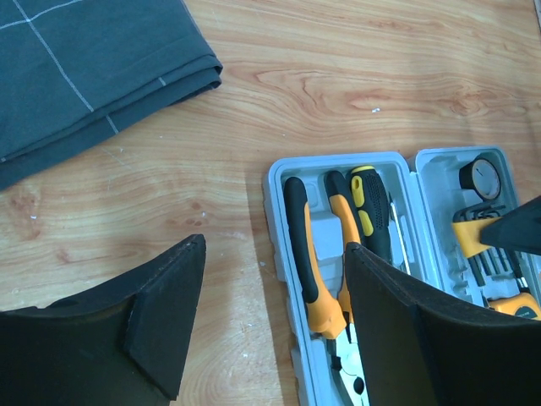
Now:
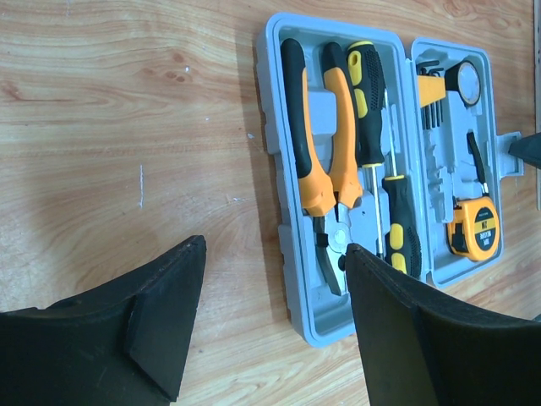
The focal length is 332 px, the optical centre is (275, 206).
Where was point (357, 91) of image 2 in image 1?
[361, 213]
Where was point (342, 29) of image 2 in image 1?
[342, 160]
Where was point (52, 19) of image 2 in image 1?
[97, 195]
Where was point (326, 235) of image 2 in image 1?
[339, 358]
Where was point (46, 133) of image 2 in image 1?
[87, 286]
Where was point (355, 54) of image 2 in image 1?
[356, 179]
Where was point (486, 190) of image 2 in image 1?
[525, 285]
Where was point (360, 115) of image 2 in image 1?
[366, 234]
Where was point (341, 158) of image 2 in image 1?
hidden
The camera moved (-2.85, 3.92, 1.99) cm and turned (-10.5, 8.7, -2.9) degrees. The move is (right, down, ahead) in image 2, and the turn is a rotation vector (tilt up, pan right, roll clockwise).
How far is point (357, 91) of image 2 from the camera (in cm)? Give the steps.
Match in image 1: (361, 213)
Lens distortion: small
With the camera's turn undone = (361, 213) rotated by (10.5, -8.7, 2.9) degrees = (311, 155)
Disparity in y = 155 - 91 = 64 px
Pixels from centre = 155 - 206 = -51 px
Depth = (focal length × move down - pixels from centre × move ahead) / disparity = (332 × 3.92 - (-51) × 1.99) / 64 = (1301.44 - (-101.49)) / 64 = 1402.93 / 64 = 21.9 cm
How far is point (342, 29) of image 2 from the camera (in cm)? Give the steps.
Match in image 1: (342, 160)
Lens distortion: small
With the camera's turn undone = (342, 160) rotated by (10.5, -8.7, 2.9) degrees = (296, 99)
Disparity in y = 99 - 29 = 70 px
Pixels from centre = 99 - 206 = -107 px
Depth = (focal length × move down - pixels from centre × move ahead) / disparity = (332 × 3.92 - (-107) × 1.99) / 70 = (1301.44 - (-212.93)) / 70 = 1514.37 / 70 = 21.6 cm
